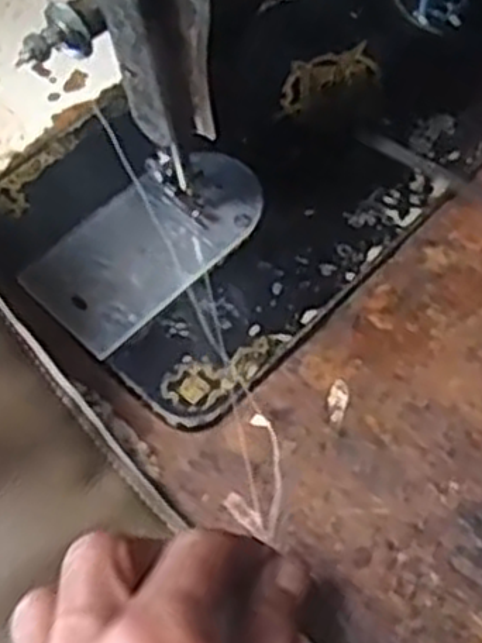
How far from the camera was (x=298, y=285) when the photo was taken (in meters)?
0.447

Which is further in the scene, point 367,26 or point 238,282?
point 367,26

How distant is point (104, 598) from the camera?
31.9 centimetres

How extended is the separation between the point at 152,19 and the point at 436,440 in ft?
0.664

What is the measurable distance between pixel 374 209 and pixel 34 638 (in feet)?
0.776

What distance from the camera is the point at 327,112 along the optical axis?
49.4 centimetres

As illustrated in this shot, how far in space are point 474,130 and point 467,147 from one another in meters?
0.011

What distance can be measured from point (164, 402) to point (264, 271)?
0.247 ft

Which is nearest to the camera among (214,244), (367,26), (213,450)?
(213,450)

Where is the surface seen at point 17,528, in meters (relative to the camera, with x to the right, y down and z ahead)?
(-0.081, 0.073, 0.383)

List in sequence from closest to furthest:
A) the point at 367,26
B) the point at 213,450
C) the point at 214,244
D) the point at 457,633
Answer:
the point at 457,633, the point at 213,450, the point at 214,244, the point at 367,26

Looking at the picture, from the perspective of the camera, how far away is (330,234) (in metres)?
0.458

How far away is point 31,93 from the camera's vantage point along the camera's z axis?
0.526 meters

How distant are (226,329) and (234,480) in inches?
2.71

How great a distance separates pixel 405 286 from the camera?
44.1 cm

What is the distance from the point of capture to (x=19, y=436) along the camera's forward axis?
0.382 meters

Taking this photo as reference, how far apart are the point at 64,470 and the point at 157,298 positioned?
95 millimetres

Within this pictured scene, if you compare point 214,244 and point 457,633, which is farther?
point 214,244

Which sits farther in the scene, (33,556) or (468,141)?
(468,141)

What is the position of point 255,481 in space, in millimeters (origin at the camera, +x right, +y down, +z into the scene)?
(7, 62, 403)

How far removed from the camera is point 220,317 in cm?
44.2

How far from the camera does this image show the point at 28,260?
18.44 inches

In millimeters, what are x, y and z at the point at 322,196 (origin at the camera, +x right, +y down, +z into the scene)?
(39, -61, 468)
